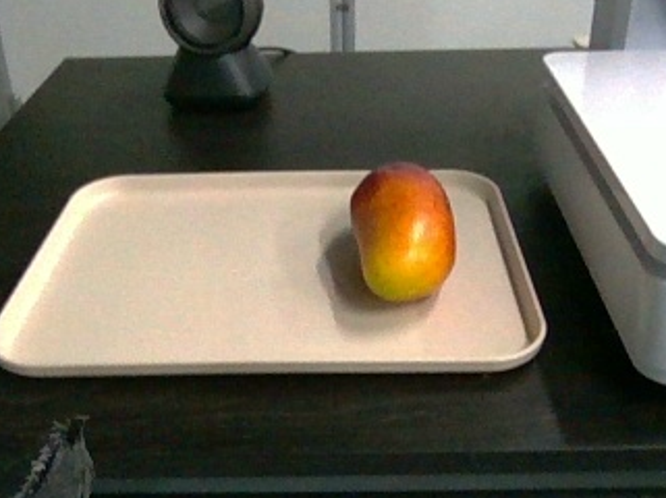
[request] Would a move to the left bring the gripper in line with the beige tray?
1. Yes 2. No
[reply] 1
[request] tcp to the beige tray along the approach axis, how far
1. 368 millimeters 2. 1466 millimeters 3. 2925 millimeters 4. 735 millimeters
[reply] 1
